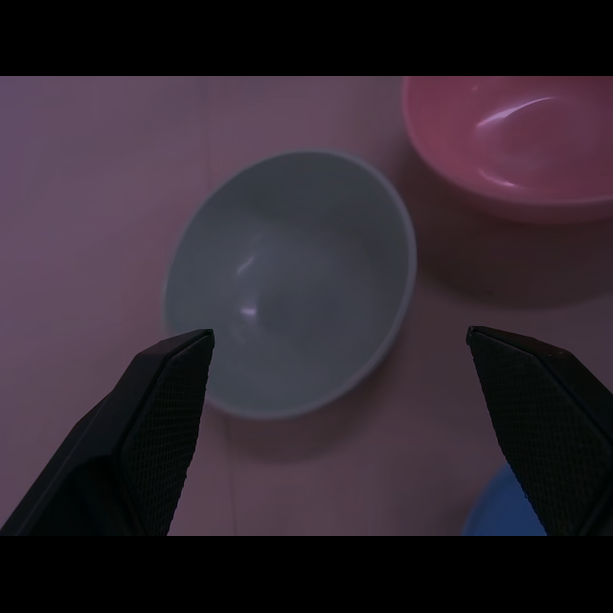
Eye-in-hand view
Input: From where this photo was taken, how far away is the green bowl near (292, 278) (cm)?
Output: 23.6 centimeters.
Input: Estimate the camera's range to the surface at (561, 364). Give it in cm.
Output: 7.1 centimeters.
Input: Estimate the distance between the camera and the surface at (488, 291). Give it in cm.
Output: 18.2 centimeters.
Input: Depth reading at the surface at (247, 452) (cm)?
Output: 22.2 centimeters.
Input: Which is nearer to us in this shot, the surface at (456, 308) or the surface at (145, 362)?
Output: The surface at (145, 362).
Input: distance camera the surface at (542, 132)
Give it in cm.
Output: 19.5 centimeters.
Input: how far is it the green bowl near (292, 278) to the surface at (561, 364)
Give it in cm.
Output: 17.7 centimeters.
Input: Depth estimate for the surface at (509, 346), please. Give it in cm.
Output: 8.2 centimeters.
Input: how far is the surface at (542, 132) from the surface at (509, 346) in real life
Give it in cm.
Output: 17.1 centimeters.
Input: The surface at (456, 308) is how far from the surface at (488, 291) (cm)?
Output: 1.7 centimeters.
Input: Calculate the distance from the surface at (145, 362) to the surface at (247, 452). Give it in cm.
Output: 16.6 centimeters.
